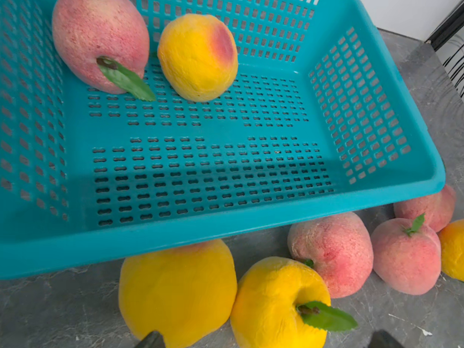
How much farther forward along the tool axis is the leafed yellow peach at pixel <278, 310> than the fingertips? roughly 59 millimetres
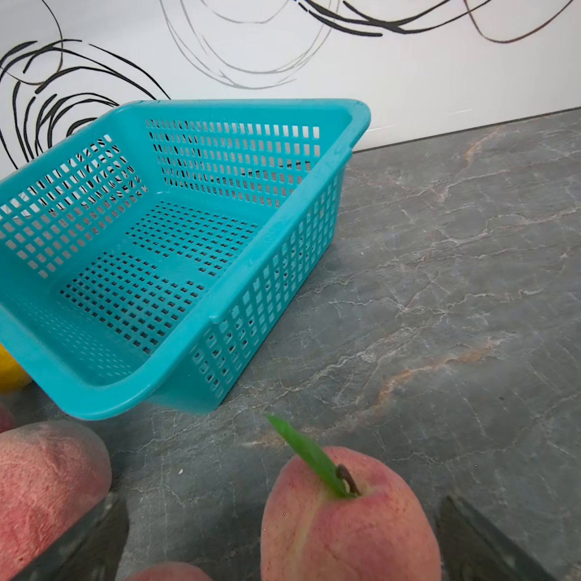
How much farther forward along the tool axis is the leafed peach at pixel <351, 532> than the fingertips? roughly 6 millimetres
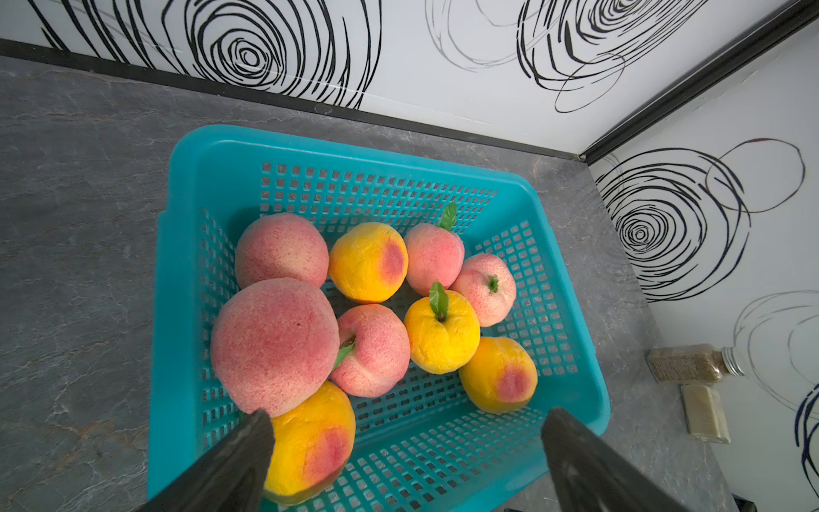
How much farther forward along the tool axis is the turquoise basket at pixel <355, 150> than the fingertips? roughly 189 millimetres
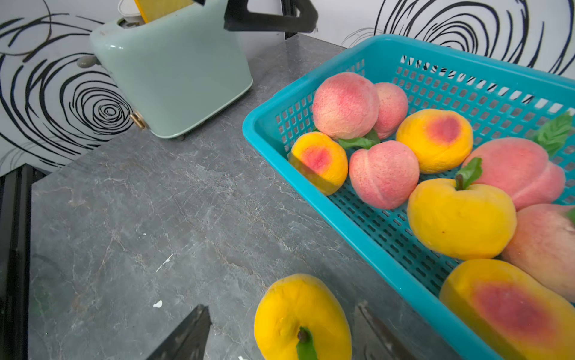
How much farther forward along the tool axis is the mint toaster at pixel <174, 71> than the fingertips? roughly 295 millimetres
